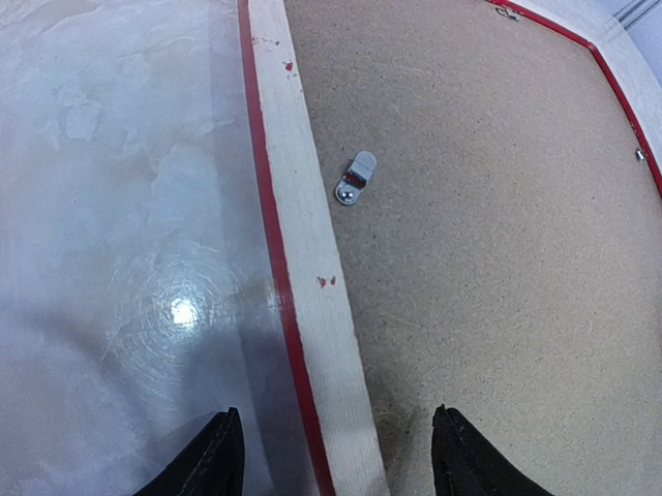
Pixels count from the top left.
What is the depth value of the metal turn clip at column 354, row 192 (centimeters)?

12.0 centimeters

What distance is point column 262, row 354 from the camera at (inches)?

4.2 inches

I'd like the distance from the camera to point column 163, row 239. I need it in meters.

0.106 meters

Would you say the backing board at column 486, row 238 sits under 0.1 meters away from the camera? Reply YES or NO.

NO

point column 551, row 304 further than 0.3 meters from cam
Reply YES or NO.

NO

